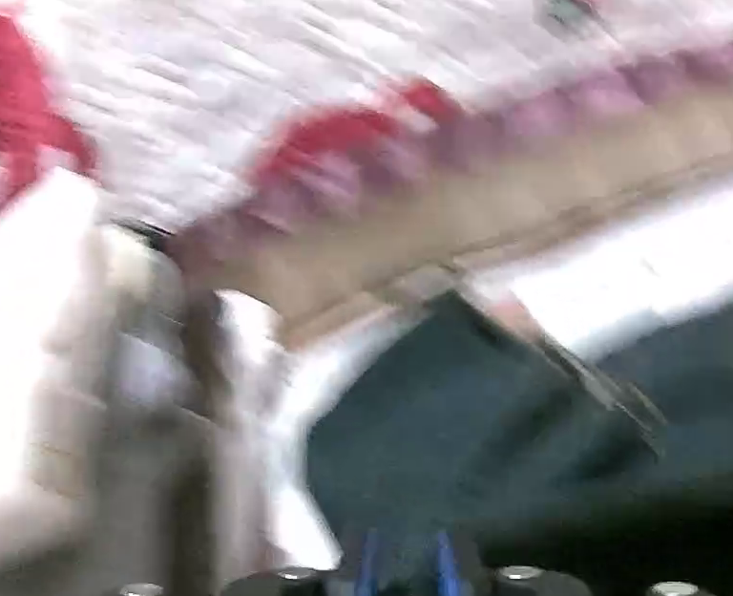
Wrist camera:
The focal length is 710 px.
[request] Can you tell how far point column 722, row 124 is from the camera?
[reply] 0.536 meters
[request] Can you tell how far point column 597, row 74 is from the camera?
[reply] 0.541 meters
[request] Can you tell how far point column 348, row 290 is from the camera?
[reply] 0.633 meters
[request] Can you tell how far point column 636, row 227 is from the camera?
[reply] 0.520 meters
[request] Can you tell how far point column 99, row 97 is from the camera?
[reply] 0.552 meters
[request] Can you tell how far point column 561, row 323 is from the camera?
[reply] 0.452 meters
